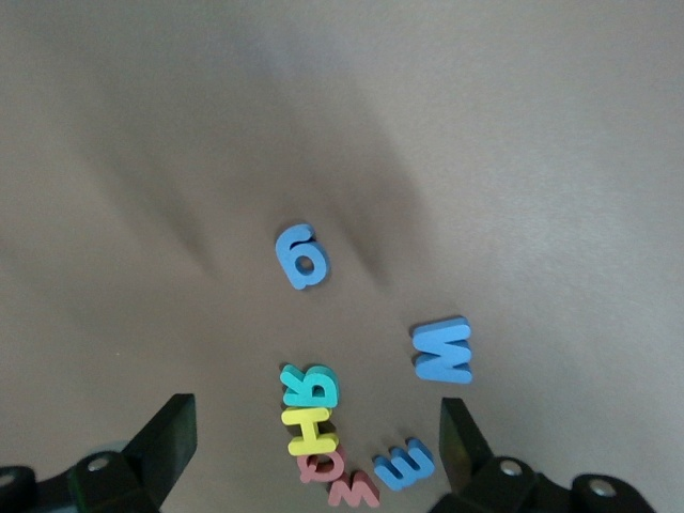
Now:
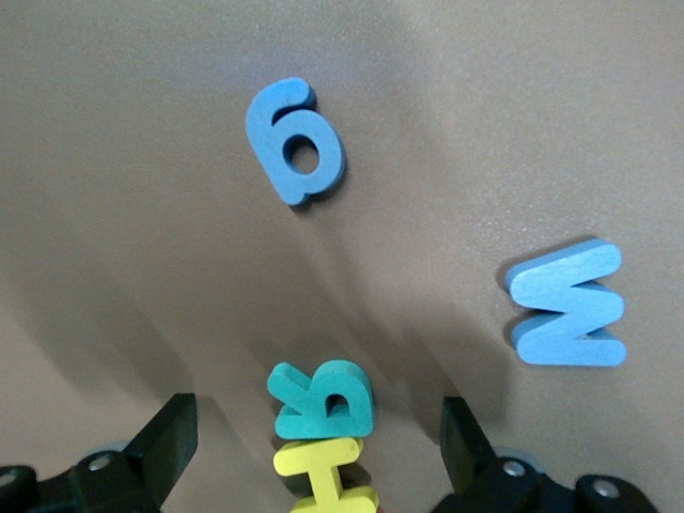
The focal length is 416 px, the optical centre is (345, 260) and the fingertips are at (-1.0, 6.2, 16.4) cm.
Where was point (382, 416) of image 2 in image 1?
[342, 398]
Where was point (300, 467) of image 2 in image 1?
[296, 421]
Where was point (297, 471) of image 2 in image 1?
[294, 423]
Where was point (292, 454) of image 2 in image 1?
[292, 414]
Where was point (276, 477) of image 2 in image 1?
[282, 425]
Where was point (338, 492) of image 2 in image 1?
[316, 435]
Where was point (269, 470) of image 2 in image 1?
[278, 421]
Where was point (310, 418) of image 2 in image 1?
[302, 396]
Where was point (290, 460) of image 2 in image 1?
[290, 416]
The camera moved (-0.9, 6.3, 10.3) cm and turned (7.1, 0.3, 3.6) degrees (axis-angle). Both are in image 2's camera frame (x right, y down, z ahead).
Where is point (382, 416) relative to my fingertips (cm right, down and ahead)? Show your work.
Same point in image 1: (342, 398)
Lens distortion: small
With the camera's turn undone = (342, 398) rotated by (-7.1, -0.3, -3.6) degrees = (350, 458)
Parallax in y = 458 − 416 = 42 px
Pixels from centre = 458 − 260 = 198 px
Depth = (focal length × move down − pixels from centre × move ahead) / parallax = (416 × 6.3 − 198 × 10.3) / 42 = (2620.8 − 2039.4) / 42 = 581.4 / 42 = 13.8 cm
Right of the camera = (x − centre x) × depth / focal length = (382 − 345) × 13.8 / 416 = 1.2 cm
Down from the camera = (y − centre y) × depth / focal length = (416 − 260) × 13.8 / 416 = 5.2 cm
From the fingertips = (right, down, depth) − fingertips = (1.2, 5.2, 13.8) − (-1.0, 6.2, 16.4) = (2.2, -1.0, -2.6) cm
Between the fingers? maybe
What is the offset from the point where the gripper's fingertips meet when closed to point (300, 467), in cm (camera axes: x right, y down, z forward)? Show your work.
Same point in image 1: (296, 421)
Lens distortion: small
With the camera's turn undone = (296, 421) rotated by (-7.1, -0.3, -3.6) degrees = (303, 487)
Parallax in y = 487 − 467 = 20 px
Pixels from centre = 487 − 260 = 227 px
Depth = (focal length × move down − pixels from centre × move ahead) / parallax = (416 × 6.3 − 227 × 10.3) / 20 = (2620.8 − 2338.1) / 20 = 282.7 / 20 = 14.1 cm
Right of the camera = (x − centre x) × depth / focal length = (300 − 345) × 14.1 / 416 = -1.5 cm
Down from the camera = (y − centre y) × depth / focal length = (467 − 260) × 14.1 / 416 = 7.0 cm
From the fingertips = (right, down, depth) − fingertips = (-1.5, 7.0, 14.1) − (-1.0, 6.2, 16.4) = (-0.5, 0.8, -2.3) cm
Between the fingers? yes
